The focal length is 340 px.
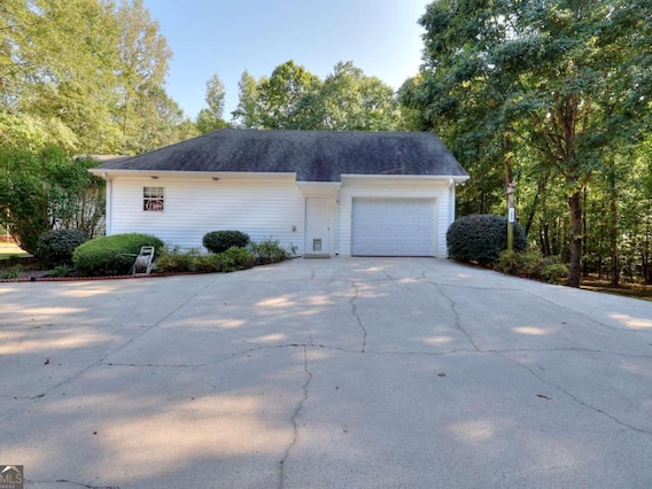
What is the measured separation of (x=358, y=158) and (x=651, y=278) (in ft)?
48.4

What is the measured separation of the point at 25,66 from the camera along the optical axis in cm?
1377

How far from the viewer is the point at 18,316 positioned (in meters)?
4.89

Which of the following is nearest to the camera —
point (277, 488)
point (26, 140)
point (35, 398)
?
point (277, 488)

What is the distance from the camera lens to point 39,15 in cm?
1365

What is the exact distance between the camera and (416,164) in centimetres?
1252

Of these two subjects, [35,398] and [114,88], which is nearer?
[35,398]

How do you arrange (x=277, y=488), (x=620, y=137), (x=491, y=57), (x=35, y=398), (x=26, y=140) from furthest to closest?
(x=26, y=140)
(x=491, y=57)
(x=620, y=137)
(x=35, y=398)
(x=277, y=488)

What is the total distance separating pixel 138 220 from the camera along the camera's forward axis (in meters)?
12.1

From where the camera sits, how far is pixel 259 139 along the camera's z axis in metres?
14.8

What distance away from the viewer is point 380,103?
26.5m

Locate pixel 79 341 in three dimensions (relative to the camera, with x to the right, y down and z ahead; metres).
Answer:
(-2.88, 1.13, 3.96)

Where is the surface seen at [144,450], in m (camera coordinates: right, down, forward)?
(-1.11, 1.26, 2.08)

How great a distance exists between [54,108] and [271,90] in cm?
1424

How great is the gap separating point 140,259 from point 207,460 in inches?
325

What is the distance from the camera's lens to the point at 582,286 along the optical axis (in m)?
14.5

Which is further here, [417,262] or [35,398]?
[417,262]

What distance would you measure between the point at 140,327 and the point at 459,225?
878 centimetres

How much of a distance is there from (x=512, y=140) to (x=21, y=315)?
16827 millimetres

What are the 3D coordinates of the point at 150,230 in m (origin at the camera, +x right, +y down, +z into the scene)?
(-6.26, -0.52, 12.13)

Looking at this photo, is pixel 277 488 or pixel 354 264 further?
pixel 354 264

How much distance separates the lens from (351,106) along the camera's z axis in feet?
77.6

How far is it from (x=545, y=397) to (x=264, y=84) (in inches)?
1091
